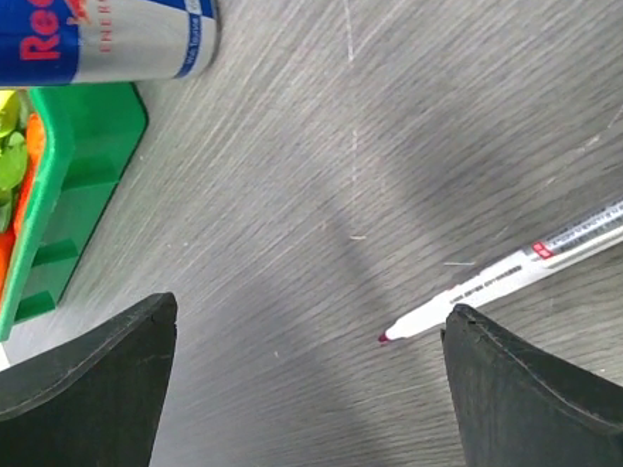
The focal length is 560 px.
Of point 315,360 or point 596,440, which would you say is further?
point 315,360

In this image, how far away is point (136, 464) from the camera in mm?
120

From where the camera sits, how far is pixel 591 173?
0.494ft

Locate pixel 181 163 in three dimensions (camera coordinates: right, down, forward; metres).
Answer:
(-0.072, -0.039, 0.312)

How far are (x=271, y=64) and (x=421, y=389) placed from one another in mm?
148

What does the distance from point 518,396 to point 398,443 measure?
0.154 metres

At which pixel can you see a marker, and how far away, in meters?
[599, 242], 0.145 meters

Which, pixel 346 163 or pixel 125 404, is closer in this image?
pixel 125 404

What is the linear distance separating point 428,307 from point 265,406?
14.7 cm

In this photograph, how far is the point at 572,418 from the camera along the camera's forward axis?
7.4cm

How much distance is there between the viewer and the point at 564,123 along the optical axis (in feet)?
0.502

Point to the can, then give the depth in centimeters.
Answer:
(33, 12), 20.1 centimeters

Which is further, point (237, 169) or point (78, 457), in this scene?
point (237, 169)

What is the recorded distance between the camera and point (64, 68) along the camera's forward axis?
0.722ft

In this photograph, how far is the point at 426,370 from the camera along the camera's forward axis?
0.212 meters

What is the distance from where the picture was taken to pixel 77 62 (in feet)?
0.725

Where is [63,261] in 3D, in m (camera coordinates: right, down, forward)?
(-0.203, 0.023, 0.454)

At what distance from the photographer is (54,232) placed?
39.0 cm

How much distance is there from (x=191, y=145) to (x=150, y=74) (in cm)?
5.4
